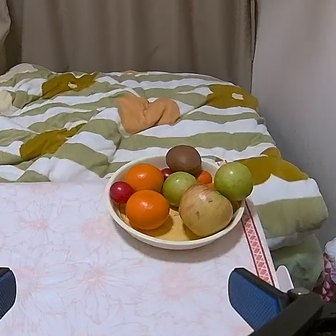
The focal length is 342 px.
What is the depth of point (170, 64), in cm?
158.2
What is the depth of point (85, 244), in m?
0.462
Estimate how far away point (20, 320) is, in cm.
36.9
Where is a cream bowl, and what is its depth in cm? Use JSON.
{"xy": [206, 239], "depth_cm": 41.3}
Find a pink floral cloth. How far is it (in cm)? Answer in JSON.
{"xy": [70, 257], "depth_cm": 44.5}
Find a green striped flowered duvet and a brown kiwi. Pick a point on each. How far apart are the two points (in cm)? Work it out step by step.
Green striped flowered duvet: pixel (24, 130), depth ≈ 106.5 cm
Brown kiwi: pixel (183, 159), depth ≈ 51.1 cm
Difference in the image plane ≈ 43.2 cm
Depth difference = 106.5 - 51.1 = 55.4 cm
Straight-line distance = √(difference in the image plane² + depth difference²) = √(43.2² + 55.4²) = 70.3 cm
